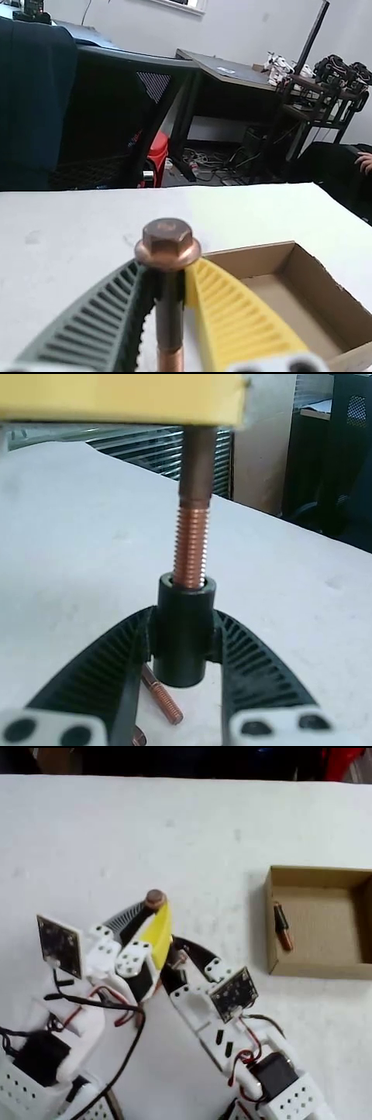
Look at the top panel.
The range from the camera to the cardboard box at <302, 299> is forty-eight centimetres.
Between the spot at pixel <7, 355> and the desk at <248, 76>, the more distant from the lens is the desk at <248, 76>.
From the viewpoint of this photo, the spot at pixel <45, 267> is forty-one centimetres away.
The distance between the lens and the spot at pixel <303, 112> is two hundred three centimetres.
Between the desk at <248, 76> and the cardboard box at <302, 299>, the distance is one hundred ninety-one centimetres.
The distance separating the spot at pixel <303, 112> and the spot at pixel <45, 267> is roughly one hundred ninety centimetres.
